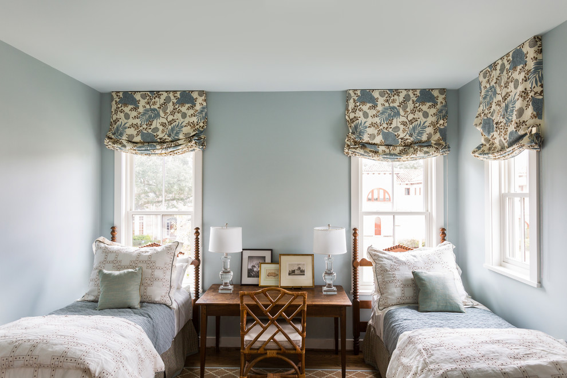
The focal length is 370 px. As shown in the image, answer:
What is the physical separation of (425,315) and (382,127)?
1782mm

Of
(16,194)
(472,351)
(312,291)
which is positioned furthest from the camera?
(312,291)

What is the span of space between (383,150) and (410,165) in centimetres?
40

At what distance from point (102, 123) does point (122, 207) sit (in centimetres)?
89

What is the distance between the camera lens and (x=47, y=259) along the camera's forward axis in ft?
9.85

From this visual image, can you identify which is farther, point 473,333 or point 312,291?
point 312,291

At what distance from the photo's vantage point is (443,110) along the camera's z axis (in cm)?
359

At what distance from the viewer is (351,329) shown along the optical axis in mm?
3689

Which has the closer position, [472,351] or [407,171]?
[472,351]

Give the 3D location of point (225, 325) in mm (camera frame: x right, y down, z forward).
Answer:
(-577, 1364, 3697)

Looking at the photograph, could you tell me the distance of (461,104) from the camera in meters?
3.57

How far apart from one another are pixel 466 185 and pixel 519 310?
1.20 meters

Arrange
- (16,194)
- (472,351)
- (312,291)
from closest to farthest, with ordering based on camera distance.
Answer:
(472,351), (16,194), (312,291)

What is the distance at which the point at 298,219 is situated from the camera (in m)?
3.71

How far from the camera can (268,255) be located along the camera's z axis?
12.0ft

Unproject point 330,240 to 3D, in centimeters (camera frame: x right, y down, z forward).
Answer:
(41, 46, 328)

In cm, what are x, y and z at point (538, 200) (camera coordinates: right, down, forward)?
(170, 8, 246)

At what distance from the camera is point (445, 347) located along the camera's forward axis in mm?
2080

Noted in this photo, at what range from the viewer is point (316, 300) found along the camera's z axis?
3100 millimetres

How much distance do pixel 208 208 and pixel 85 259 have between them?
1.26m

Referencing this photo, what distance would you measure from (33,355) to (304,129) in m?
2.78

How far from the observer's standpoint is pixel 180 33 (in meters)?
2.38
